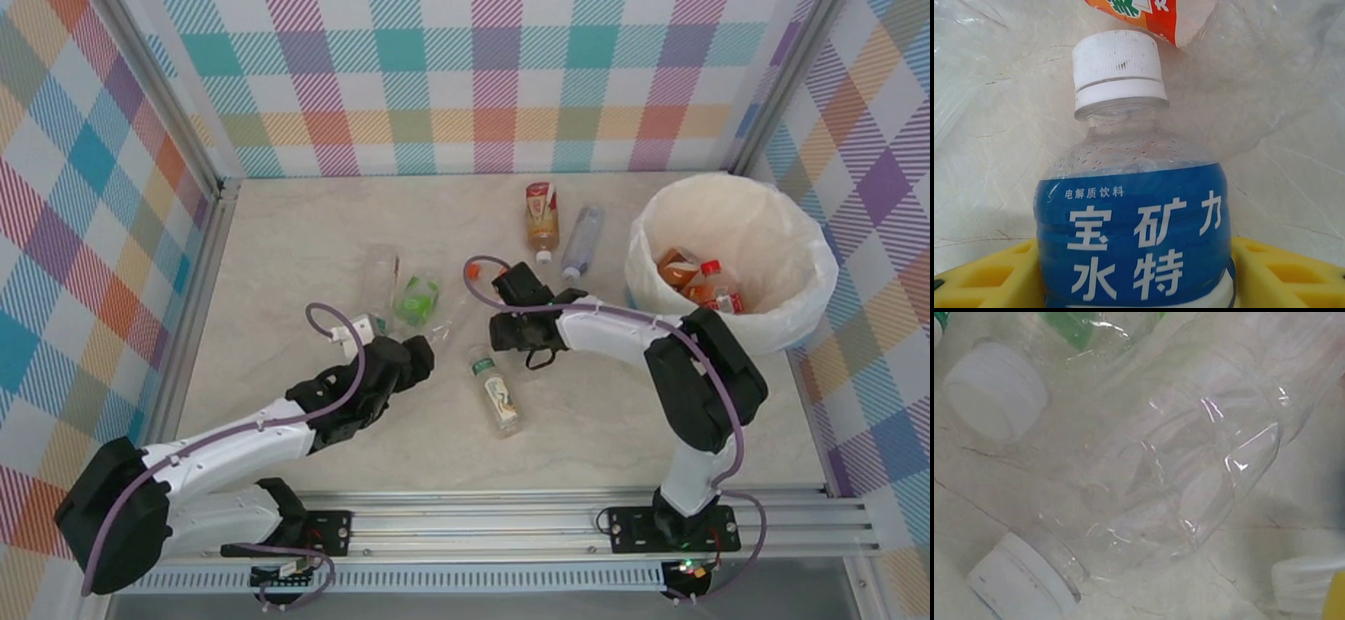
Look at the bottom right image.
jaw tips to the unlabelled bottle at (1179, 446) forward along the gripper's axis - 7.4 centimeters
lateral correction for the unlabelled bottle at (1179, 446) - 3.5 centimeters to the right
